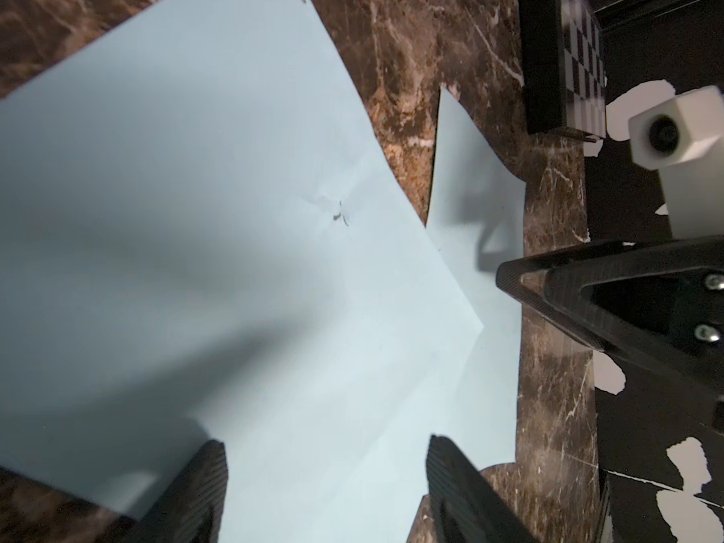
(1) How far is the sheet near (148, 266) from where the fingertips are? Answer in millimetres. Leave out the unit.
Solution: 67
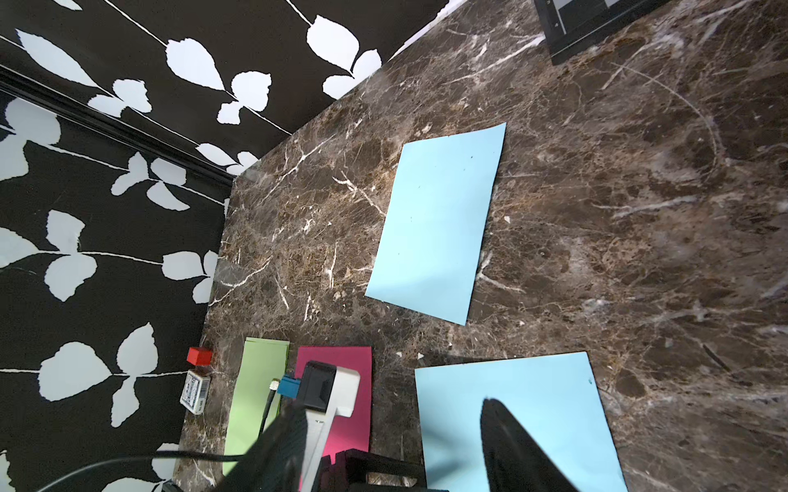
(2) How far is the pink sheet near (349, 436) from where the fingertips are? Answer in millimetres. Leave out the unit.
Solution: 288
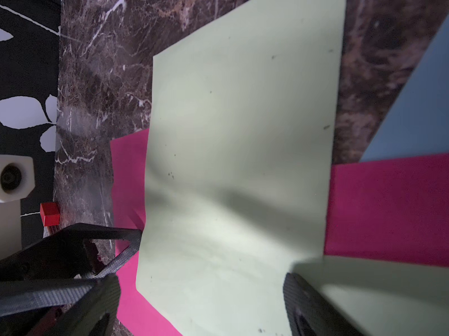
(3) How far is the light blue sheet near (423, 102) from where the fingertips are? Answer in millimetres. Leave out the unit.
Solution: 111
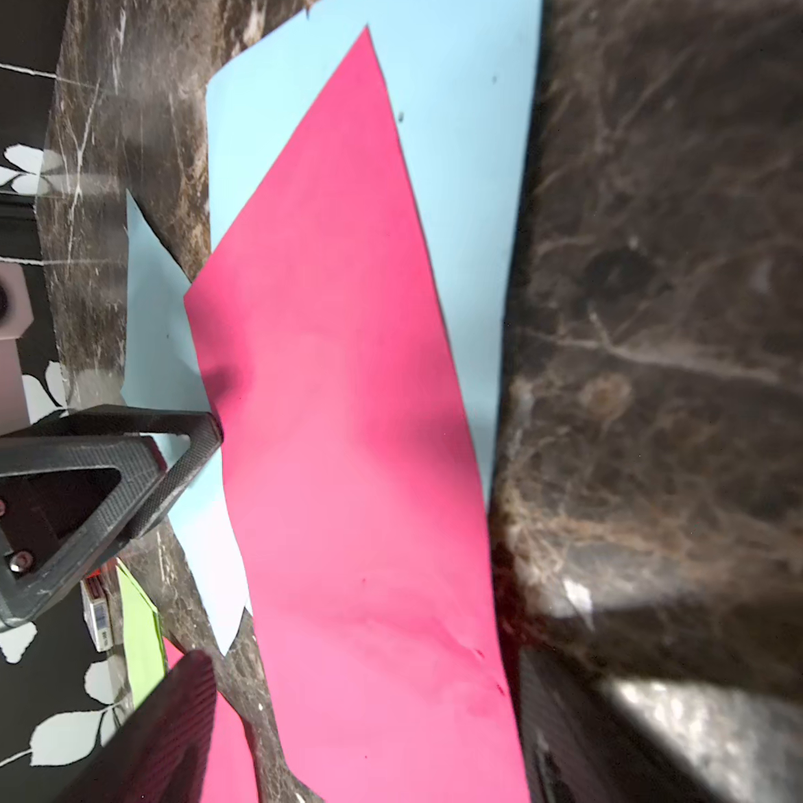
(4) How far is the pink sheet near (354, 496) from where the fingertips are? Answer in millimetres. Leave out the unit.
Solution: 48
